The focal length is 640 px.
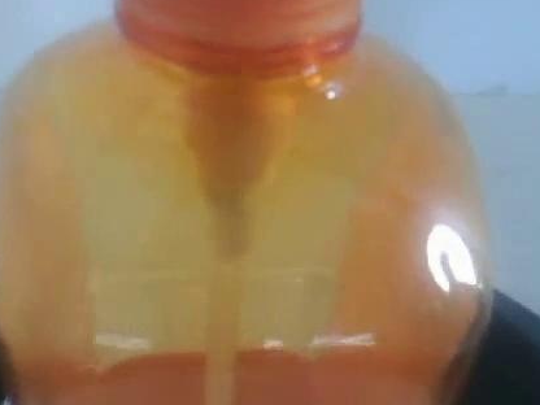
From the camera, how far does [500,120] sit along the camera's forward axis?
19.61 inches

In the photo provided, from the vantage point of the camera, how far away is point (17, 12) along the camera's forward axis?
46.3 centimetres

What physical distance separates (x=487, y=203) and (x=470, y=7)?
0.15 m

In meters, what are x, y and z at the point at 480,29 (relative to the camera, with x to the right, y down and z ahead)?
(0.158, -0.131, 0.486)

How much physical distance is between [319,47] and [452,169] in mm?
135

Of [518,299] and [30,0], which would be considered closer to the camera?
[518,299]

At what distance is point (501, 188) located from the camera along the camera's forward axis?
1.416ft

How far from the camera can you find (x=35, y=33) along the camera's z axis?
47.5 centimetres

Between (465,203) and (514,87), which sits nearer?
(465,203)

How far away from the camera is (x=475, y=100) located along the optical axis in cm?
52.0

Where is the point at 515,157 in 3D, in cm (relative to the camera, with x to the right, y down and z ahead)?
(17.2, -3.2, 46.0)

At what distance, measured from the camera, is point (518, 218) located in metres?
0.41

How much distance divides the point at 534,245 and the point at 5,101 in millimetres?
385

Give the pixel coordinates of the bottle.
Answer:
(242, 277)

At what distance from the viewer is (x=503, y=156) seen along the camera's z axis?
18.09 inches

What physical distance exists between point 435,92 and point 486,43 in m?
0.05

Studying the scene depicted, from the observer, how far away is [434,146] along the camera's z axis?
1.522 ft

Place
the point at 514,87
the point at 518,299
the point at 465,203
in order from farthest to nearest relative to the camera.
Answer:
the point at 514,87
the point at 465,203
the point at 518,299
